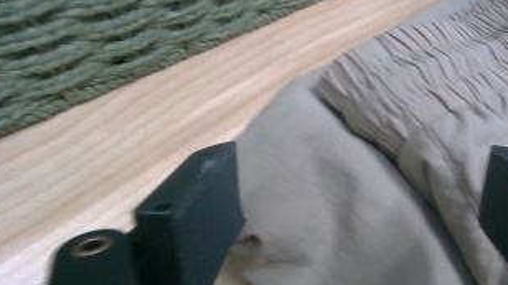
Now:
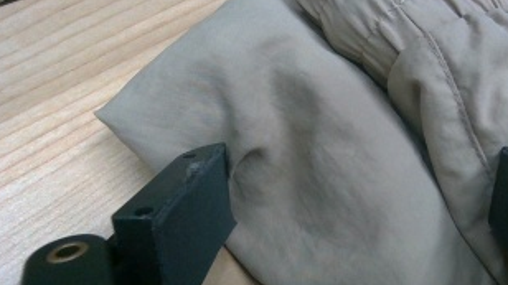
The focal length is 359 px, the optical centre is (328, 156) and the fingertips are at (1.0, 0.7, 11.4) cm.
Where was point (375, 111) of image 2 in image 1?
[391, 183]
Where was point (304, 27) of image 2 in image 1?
[330, 115]
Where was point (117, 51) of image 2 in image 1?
[182, 135]
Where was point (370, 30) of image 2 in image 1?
[382, 123]
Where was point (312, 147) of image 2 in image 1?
[352, 216]
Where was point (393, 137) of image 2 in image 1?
[409, 203]
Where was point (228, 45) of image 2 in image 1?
[279, 134]
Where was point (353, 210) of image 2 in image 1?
[387, 262]
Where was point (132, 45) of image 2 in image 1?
[193, 129]
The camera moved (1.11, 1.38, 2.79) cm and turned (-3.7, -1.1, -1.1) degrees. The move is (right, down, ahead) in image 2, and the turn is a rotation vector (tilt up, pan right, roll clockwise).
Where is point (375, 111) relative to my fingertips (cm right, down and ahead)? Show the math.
Match in image 1: (391, 183)
Lens distortion: small
With the camera's turn undone = (391, 183) rotated by (3.7, 1.1, 1.1) degrees = (398, 161)
Disparity in y = 161 - 111 = 50 px
Pixels from centre = 161 - 156 = 5 px
Depth = (focal length · move down - pixels from centre · move ahead) / disparity = (359 · 1.38 - 5 · 2.79) / 50 = (495.42 - 13.95) / 50 = 481.47 / 50 = 9.6 cm
Right of the camera = (x - centre x) · depth / focal length = (375 - 328) · 9.6 / 359 = 1.3 cm
Down from the camera = (y - centre y) · depth / focal length = (111 - 156) · 9.6 / 359 = -1.2 cm
Offset = (right, down, depth) - fingertips = (1.3, -1.2, 9.6) - (1.0, 0.7, 11.4) = (0.3, -1.9, -1.8) cm
Between the fingers? no
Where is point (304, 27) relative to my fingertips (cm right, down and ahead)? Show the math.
Match in image 1: (330, 115)
Lens distortion: small
With the camera's turn undone = (330, 115) rotated by (3.7, 1.1, 1.1) degrees = (338, 91)
Disparity in y = 91 - 27 = 64 px
Pixels from centre = 91 - 156 = -65 px
Depth = (focal length · move down - pixels from centre · move ahead) / disparity = (359 · 1.38 - (-65) · 2.79) / 64 = (495.42 - (-181.35)) / 64 = 676.77 / 64 = 10.6 cm
Right of the camera = (x - centre x) · depth / focal length = (304 - 328) · 10.6 / 359 = -0.7 cm
Down from the camera = (y - centre y) · depth / focal length = (27 - 156) · 10.6 / 359 = -3.8 cm
Offset = (right, down, depth) - fingertips = (-0.7, -3.8, 10.6) - (1.0, 0.7, 11.4) = (-1.7, -4.5, -0.8) cm
Between the fingers? no
